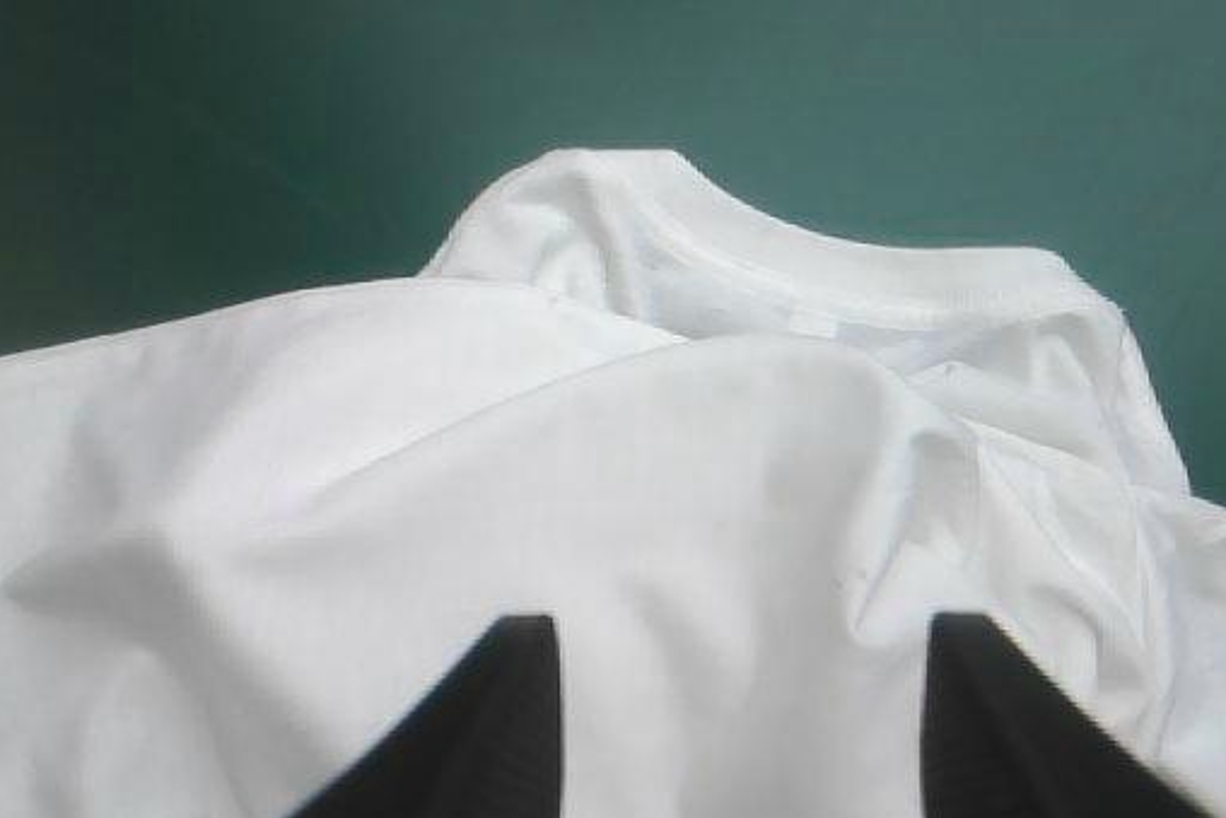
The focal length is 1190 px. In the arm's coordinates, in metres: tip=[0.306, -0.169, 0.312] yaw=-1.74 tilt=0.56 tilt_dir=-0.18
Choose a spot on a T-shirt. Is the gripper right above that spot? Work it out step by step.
T-shirt: pixel (727, 437)
Spot straight below the gripper: (748, 652)
Error right in the image ≈ -0.004 m
Error up in the image ≈ 0.060 m
Image right, in the arm's axes = (cos(yaw), sin(yaw)) = (cos(-1.74), sin(-1.74)) = (-0.168, -0.986)
Image up, in the arm's axes = (-sin(yaw), cos(yaw)) = (0.986, -0.168)
Move = error right × image right + error up × image up = -0.004 × (-0.168, -0.986) + 0.060 × (0.986, -0.168) = (0.060, -0.006) m
Goal = tip + move = (0.306, -0.169) + (0.060, -0.006) = (0.366, -0.175) m
Length of the move = √(0.060² + (-0.006)²) = 0.060 m
Lined up (within 0.02 m)? 0.060 ≥ 0.02, so no
